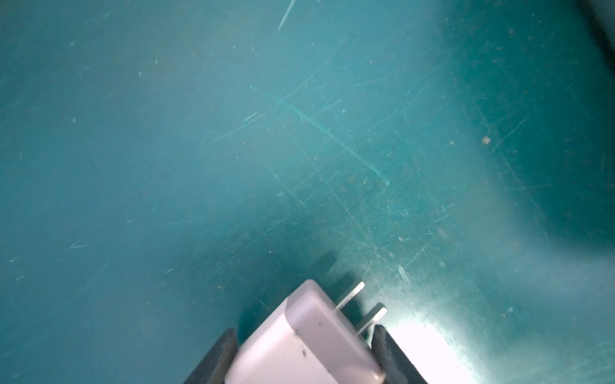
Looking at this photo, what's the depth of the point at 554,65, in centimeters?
10.4 centimeters
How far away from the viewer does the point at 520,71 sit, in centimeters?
10.4 centimeters
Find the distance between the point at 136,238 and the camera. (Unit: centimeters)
10.1 centimeters
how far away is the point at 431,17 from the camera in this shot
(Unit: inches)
4.2 inches
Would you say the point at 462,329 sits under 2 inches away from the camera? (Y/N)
N
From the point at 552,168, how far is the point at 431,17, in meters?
0.089 meters
